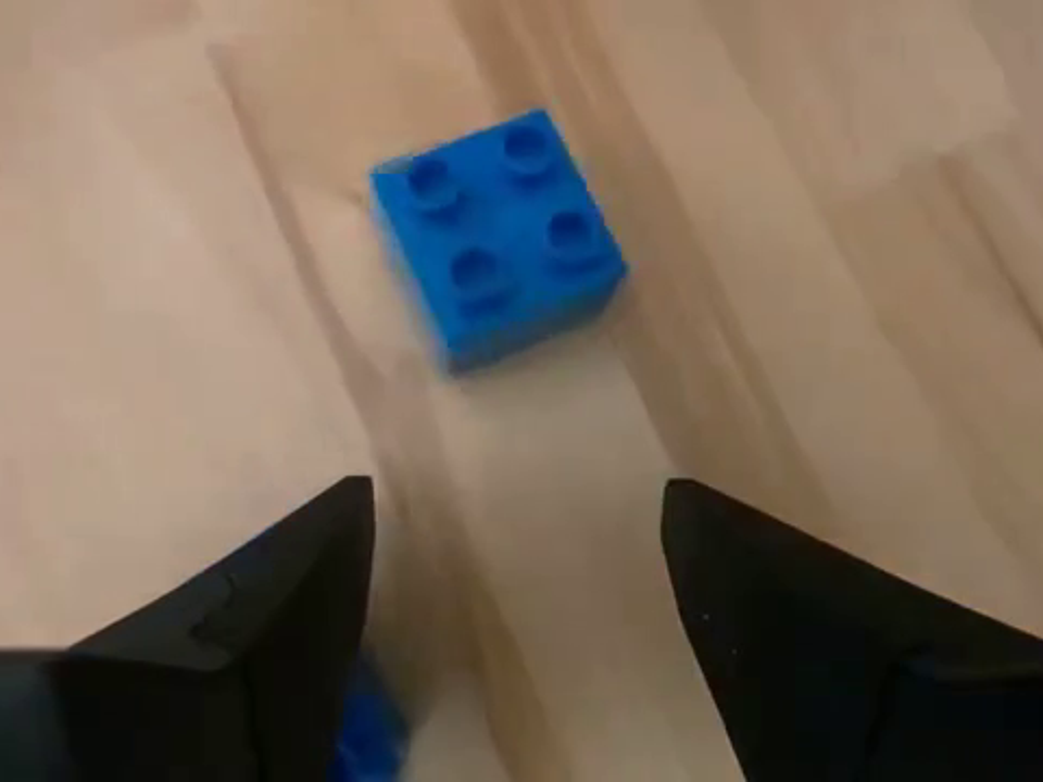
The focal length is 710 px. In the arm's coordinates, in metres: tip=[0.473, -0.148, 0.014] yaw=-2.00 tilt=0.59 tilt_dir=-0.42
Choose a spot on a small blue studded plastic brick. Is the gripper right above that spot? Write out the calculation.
Small blue studded plastic brick: pixel (498, 237)
Going straight down, the gripper lands at: (511, 526)
Gap right in the picture: about -0.003 m
Gap up in the picture: about 0.045 m
Picture right, in the arm's axes = (cos(yaw), sin(yaw)) = (cos(-2.00), sin(-2.00)) = (-0.416, -0.909)
Picture up, in the arm's axes = (-sin(yaw), cos(yaw)) = (0.909, -0.416)
Move = gap right * picture right + gap up * picture up = -0.003 * (-0.416, -0.909) + 0.045 * (0.909, -0.416) = (0.042, -0.016) m
New position = tip + move = (0.473, -0.148) + (0.042, -0.016) = (0.515, -0.164) m
Length of the move = sqrt(0.042^2 + (-0.016)^2) = 0.045 m
Lined up (within 0.02 m)? 0.045 >= 0.02, so no
